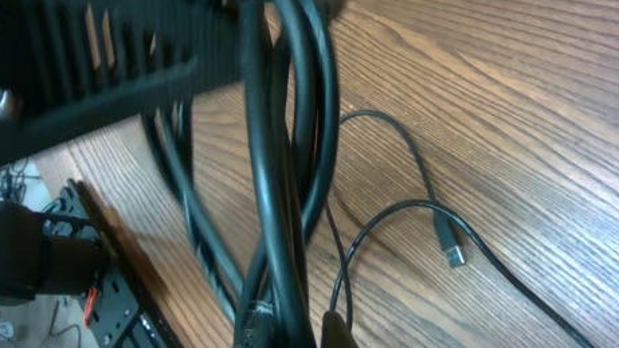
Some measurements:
[request] Which of the surface at (578, 307) and the surface at (318, 97) is the camera farther from?
[reply] the surface at (578, 307)
[request] How far off is the surface at (377, 191) from whoever took this picture? [centimeters]
[reply] approximately 35.9 centimeters
[request] Which one is farther, camera-wise: the surface at (316, 85) or the surface at (218, 344)?
[reply] the surface at (218, 344)
